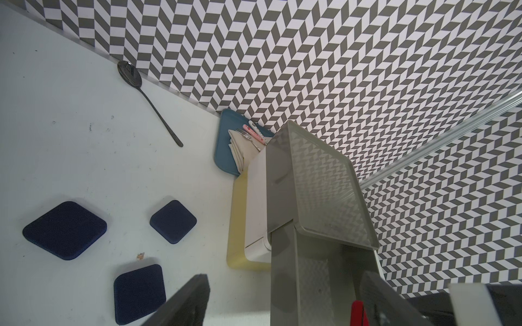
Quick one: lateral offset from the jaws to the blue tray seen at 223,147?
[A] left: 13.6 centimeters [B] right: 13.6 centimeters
A

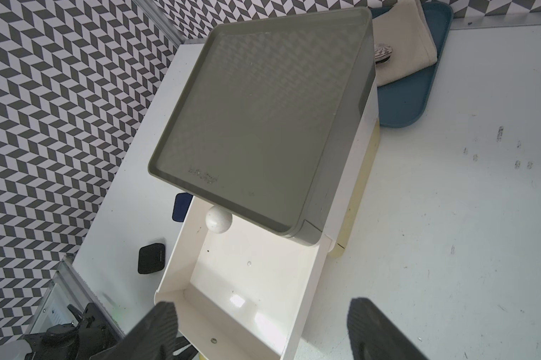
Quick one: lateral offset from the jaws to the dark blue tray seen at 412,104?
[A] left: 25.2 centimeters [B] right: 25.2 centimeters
B

